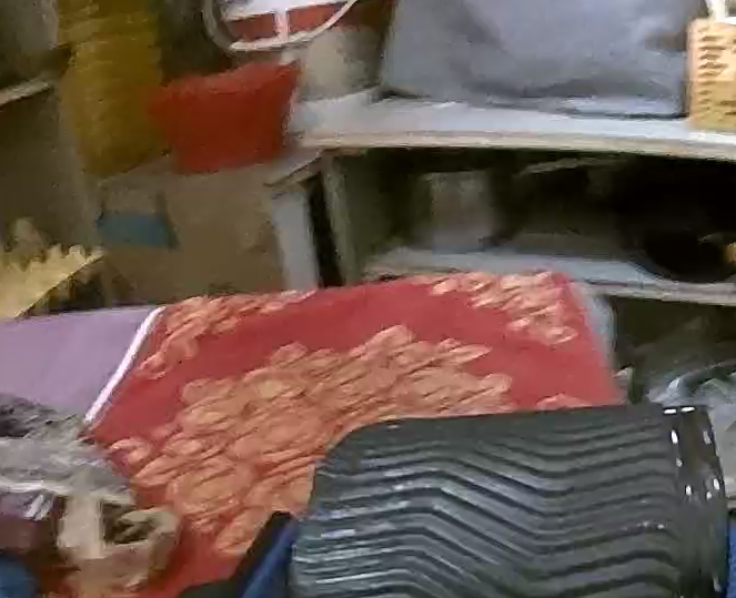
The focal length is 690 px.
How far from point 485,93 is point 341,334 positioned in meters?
0.552

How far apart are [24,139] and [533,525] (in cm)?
104.2

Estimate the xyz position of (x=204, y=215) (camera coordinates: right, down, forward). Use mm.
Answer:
(-212, -106, 860)

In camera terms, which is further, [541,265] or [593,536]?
[541,265]

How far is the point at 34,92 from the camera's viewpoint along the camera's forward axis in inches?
34.79

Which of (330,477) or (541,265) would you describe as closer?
(330,477)

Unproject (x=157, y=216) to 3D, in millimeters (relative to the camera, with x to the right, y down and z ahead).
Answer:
(-292, -112, 904)

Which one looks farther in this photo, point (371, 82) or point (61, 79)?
point (371, 82)

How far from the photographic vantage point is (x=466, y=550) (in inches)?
3.90

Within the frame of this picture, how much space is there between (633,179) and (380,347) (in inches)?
26.92

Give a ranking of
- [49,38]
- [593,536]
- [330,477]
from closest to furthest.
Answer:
1. [593,536]
2. [330,477]
3. [49,38]

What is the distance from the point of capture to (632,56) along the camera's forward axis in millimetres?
730

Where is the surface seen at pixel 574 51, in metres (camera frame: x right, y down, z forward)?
(0.242, -0.307, 0.772)

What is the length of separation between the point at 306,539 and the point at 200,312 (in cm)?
45.3

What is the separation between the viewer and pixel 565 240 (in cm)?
94.0

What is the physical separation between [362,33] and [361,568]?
1050mm

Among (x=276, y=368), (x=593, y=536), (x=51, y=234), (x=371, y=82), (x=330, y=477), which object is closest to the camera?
(x=593, y=536)

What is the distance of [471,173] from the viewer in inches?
36.15

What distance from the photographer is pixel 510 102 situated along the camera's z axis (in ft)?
2.885

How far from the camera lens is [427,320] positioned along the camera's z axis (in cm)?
48.8

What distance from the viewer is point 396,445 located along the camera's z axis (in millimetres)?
116

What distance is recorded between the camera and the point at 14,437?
0.328 metres

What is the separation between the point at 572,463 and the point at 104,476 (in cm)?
29.3
